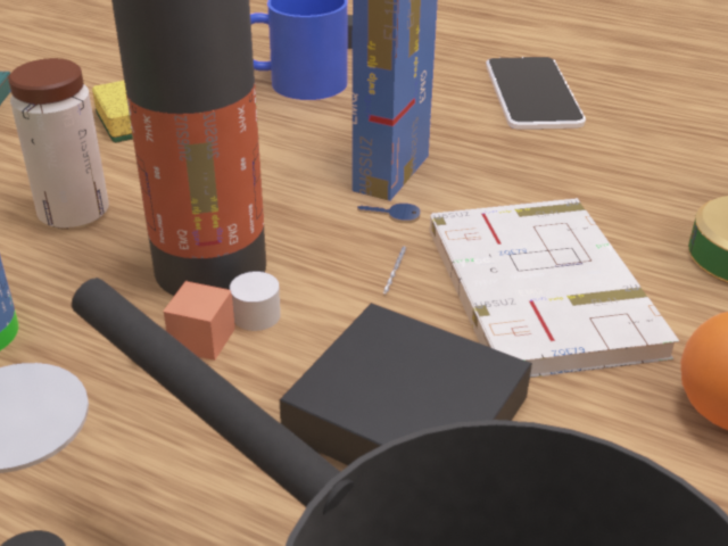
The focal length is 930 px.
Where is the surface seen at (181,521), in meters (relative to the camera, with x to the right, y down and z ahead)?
(-0.104, 0.142, 0.529)

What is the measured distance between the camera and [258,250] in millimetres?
697

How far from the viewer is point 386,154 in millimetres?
778

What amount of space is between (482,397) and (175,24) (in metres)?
0.293

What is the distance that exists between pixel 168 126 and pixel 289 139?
29.5 cm

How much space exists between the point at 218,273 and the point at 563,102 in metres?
0.435

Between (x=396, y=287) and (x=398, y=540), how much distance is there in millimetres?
271

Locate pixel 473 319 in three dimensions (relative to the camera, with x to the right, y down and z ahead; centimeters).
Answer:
(7.8, 3.3, 66.5)

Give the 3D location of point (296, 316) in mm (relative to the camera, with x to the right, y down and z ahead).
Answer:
(-49, 32, 678)

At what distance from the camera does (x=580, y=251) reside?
0.717 m

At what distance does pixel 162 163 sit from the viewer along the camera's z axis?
24.54 inches

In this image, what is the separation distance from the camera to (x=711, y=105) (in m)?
0.953

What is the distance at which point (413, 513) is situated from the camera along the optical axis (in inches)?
18.06

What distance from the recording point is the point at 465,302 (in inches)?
26.80

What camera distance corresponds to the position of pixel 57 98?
69.5 centimetres

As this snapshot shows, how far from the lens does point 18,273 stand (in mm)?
716
